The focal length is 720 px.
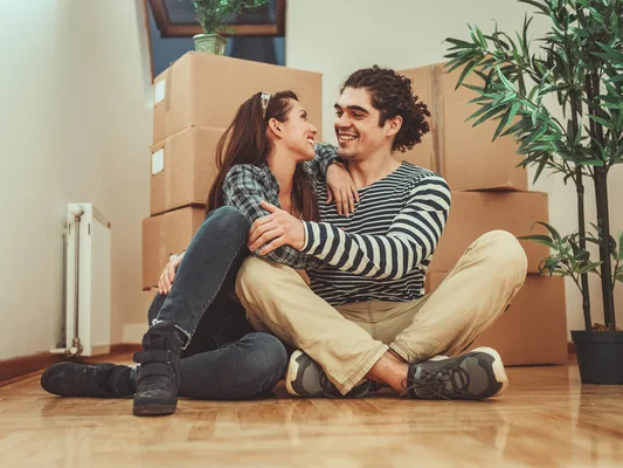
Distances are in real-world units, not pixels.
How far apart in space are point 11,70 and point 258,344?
1085 mm

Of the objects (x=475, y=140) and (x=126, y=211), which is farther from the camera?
(x=126, y=211)

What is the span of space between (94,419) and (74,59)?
6.16ft

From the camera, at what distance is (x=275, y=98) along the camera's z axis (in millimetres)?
1723

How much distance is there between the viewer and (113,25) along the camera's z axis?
342 cm

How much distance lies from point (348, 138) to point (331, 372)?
616 millimetres

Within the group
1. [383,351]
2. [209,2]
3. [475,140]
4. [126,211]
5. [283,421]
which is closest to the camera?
[283,421]

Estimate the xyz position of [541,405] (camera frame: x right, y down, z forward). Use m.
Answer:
(0.42, 0.31, 1.30)

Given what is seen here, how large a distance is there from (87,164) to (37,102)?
2.62 feet

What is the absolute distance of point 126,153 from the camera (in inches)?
135

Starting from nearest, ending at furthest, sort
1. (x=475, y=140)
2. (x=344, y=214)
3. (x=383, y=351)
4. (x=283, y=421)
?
(x=283, y=421) < (x=383, y=351) < (x=344, y=214) < (x=475, y=140)

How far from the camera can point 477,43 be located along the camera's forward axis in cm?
195

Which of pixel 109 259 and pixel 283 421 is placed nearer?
pixel 283 421

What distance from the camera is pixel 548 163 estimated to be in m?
2.00

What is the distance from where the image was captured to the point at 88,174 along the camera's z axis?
9.69ft

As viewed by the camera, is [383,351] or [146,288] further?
[146,288]

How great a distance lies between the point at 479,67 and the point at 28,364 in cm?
169

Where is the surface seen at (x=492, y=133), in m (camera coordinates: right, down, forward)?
(0.60, -0.33, 2.37)

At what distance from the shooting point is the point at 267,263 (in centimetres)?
142

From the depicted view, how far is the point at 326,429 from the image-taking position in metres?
1.02

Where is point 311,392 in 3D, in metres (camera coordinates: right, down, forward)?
(0.00, 0.31, 1.42)

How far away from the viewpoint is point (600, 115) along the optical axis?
1852 mm

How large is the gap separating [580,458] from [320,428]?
368 millimetres
